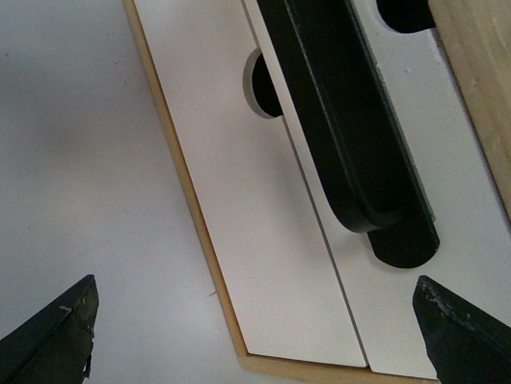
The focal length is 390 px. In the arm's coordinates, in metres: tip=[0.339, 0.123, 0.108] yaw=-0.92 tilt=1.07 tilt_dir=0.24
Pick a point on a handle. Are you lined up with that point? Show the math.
Handle: at (342, 117)
Where the gripper would land if lowered vertically: (60, 326)
Gap right in the picture: about 0.046 m
Gap up in the picture: about 0.070 m
Picture right, in the arm's axes = (cos(yaw), sin(yaw)) = (cos(-0.92), sin(-0.92)) = (0.606, -0.796)
Picture up, in the arm's axes = (-sin(yaw), cos(yaw)) = (0.796, 0.606)
Move = gap right * picture right + gap up * picture up = 0.046 * (0.606, -0.796) + 0.070 * (0.796, 0.606) = (0.084, 0.006) m
New position = tip + move = (0.339, 0.123) + (0.084, 0.006) = (0.423, 0.129) m
Length of the move = sqrt(0.084^2 + 0.006^2) = 0.084 m
Lined up (within 0.02 m)? 0.084 >= 0.02, so no
